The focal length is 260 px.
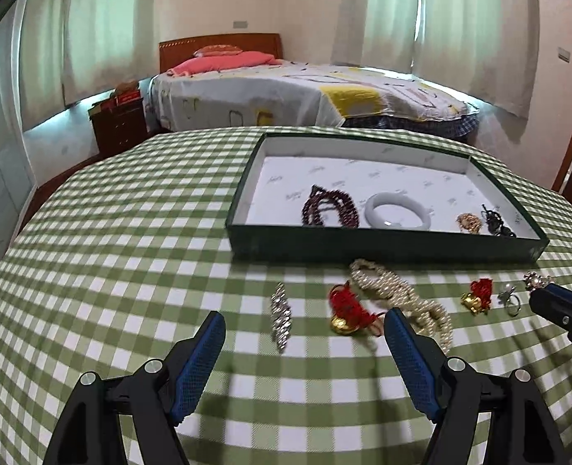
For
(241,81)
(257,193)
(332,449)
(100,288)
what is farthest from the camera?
(241,81)

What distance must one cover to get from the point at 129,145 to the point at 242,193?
2053 mm

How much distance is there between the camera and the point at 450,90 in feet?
4.259

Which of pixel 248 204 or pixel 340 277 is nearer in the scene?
pixel 340 277

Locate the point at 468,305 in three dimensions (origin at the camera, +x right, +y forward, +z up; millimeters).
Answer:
(141, 155, -55)

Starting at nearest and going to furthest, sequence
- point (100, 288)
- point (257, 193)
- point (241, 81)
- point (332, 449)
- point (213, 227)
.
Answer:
point (332, 449), point (100, 288), point (213, 227), point (257, 193), point (241, 81)

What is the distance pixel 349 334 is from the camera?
148 mm

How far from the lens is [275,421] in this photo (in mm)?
107

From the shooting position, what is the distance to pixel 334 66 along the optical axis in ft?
5.819

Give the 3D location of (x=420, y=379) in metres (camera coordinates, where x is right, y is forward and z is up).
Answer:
(0.044, 0.066, -0.049)

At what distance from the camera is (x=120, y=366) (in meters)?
0.124

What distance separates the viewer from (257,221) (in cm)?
23.5

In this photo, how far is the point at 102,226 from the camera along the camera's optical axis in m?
0.243

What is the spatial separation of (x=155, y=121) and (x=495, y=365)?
2525 mm

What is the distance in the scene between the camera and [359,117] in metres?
0.629

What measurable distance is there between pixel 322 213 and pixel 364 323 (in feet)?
0.415

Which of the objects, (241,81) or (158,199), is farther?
(241,81)

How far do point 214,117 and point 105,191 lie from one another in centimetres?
79.1

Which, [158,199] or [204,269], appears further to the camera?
[158,199]

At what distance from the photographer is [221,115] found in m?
0.924

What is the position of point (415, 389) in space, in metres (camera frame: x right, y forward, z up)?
(0.044, 0.067, -0.054)

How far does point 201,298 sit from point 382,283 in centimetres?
13.0

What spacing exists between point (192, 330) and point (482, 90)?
189.3cm
